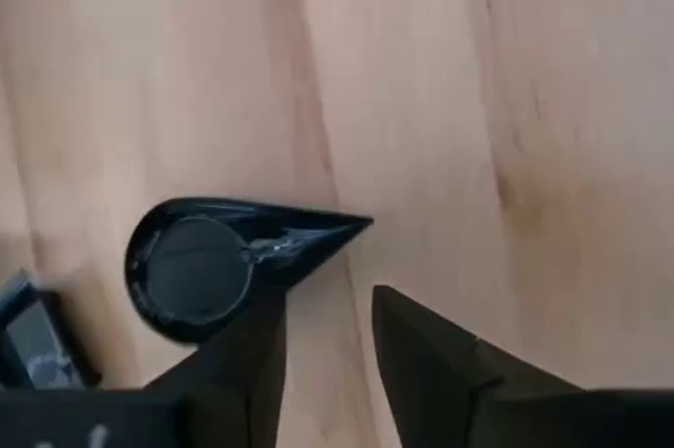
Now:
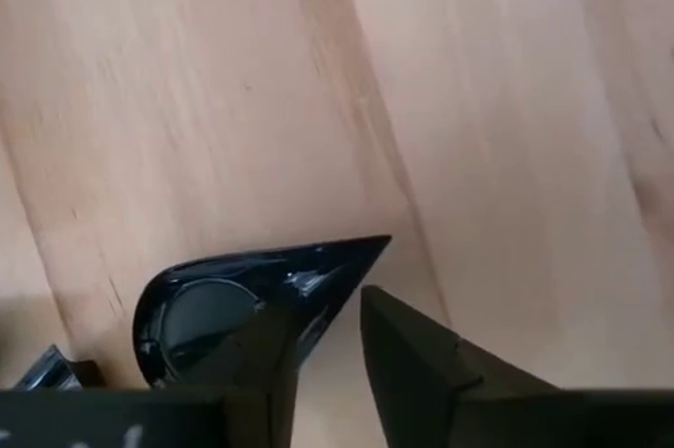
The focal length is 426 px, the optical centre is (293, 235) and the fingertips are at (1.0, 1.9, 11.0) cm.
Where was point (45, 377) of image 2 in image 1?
[13, 303]
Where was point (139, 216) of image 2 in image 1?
[113, 170]
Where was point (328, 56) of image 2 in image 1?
[281, 50]
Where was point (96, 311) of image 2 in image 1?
[67, 249]
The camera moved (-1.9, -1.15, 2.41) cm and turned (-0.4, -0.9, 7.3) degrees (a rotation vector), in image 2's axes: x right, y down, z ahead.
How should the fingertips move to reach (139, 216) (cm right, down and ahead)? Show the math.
Same point in image 1: (113, 170)
Lens distortion: small
Without the rotation = (113, 170) rotated by (0.4, 0.9, -7.3) degrees = (114, 190)
Parallax in y = 190 - 216 = -26 px
Pixels from centre = 190 - 235 = -45 px
Depth = (focal length * move down - pixels from centre * move ahead) / parallax = (426 * (-1.15) - (-45) * 2.41) / (-26) = (-489.9 - (-108.45)) / (-26) = -381.45 / (-26) = 14.7 cm
Right of the camera = (x - centre x) * depth / focal length = (139 - 293) * 14.7 / 426 = -5.3 cm
Down from the camera = (y - centre y) * depth / focal length = (216 - 235) * 14.7 / 426 = -0.7 cm
Offset = (right, down, depth) - fingertips = (-5.3, -0.7, 14.7) - (1.0, 1.9, 11.0) = (-6.3, -2.6, 3.7) cm
Between the fingers? no
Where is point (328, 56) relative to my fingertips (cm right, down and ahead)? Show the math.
Same point in image 1: (281, 50)
Lens distortion: small
Without the rotation = (281, 50) rotated by (0.4, 0.9, -7.3) degrees = (264, 49)
Parallax in x = 264 - 328 = -64 px
Pixels from centre = 264 - 293 = -29 px
Depth = (focal length * move right - pixels from centre * move ahead) / parallax = (426 * (-1.9) - (-29) * 2.41) / (-64) = (-809.4 - (-69.89)) / (-64) = -739.51 / (-64) = 11.6 cm
Right of the camera = (x - centre x) * depth / focal length = (328 - 293) * 11.6 / 426 = 1.0 cm
Down from the camera = (y - centre y) * depth / focal length = (56 - 235) * 11.6 / 426 = -4.9 cm
Offset = (right, down, depth) - fingertips = (1.0, -4.9, 11.6) - (1.0, 1.9, 11.0) = (0.0, -6.8, 0.6) cm
Between the fingers? no
